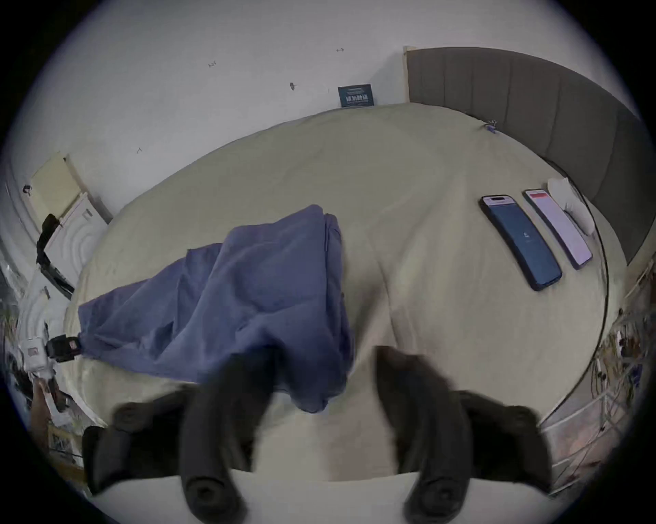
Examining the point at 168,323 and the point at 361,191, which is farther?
the point at 361,191

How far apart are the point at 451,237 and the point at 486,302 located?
80 mm

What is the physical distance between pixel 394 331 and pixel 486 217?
193mm

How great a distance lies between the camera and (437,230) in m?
0.19

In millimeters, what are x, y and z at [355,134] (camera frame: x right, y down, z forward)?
(69, -319, 412)

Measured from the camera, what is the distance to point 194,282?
179mm

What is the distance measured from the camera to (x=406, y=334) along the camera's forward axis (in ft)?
0.47

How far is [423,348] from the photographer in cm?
13.4

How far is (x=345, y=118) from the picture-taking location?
548mm

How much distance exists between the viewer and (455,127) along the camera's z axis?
1.148 ft

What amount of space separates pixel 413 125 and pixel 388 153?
0.21m

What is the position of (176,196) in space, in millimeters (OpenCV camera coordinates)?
(-474, -207, 463)

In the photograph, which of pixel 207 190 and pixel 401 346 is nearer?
pixel 401 346

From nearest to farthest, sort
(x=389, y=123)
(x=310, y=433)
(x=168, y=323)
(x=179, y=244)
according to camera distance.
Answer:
(x=310, y=433), (x=168, y=323), (x=179, y=244), (x=389, y=123)

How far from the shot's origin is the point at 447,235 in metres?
0.19

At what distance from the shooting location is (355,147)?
357mm

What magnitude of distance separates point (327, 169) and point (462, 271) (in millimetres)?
267

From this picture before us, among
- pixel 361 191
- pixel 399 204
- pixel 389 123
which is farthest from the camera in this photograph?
pixel 389 123

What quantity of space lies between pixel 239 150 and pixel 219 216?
1.496 feet

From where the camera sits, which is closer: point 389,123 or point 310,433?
point 310,433

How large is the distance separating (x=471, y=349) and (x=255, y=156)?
60.2 cm

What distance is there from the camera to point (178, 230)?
31.4 centimetres

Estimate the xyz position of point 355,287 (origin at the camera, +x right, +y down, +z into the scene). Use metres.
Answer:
(0.025, 0.023, 0.177)
